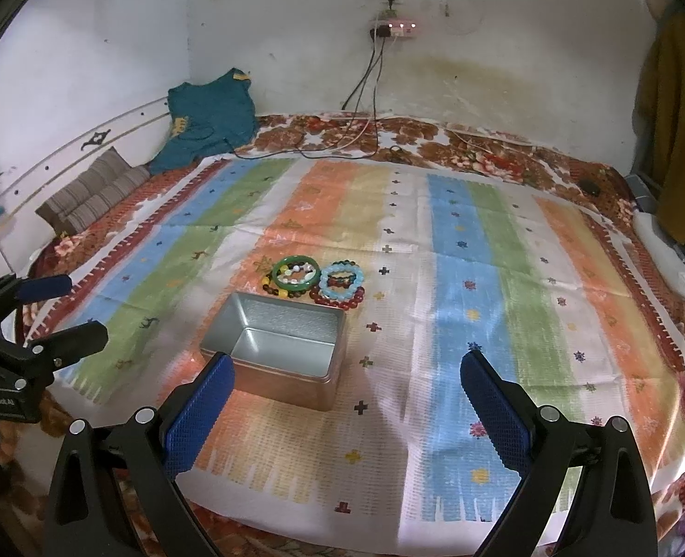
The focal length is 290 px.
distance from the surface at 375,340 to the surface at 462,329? 12.6 cm or so.
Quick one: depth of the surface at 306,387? The depth is 25.1 cm.
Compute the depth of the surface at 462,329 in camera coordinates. That's 36.4 cm.
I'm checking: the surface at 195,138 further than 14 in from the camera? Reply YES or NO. YES
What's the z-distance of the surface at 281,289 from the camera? About 41.5 cm.
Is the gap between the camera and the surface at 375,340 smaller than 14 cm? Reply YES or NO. NO
